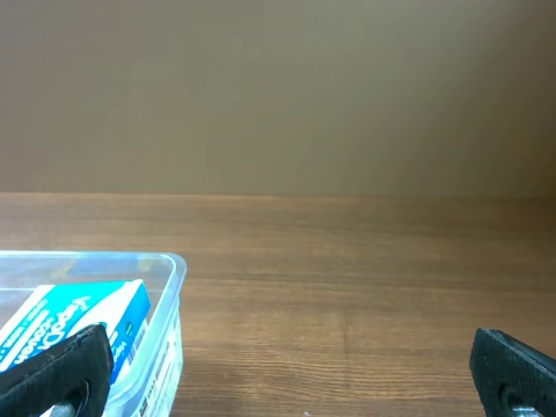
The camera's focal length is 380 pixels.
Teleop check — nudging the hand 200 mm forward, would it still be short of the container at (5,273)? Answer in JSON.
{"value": false}
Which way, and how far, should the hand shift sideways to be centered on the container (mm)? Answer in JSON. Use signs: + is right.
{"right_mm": -235}
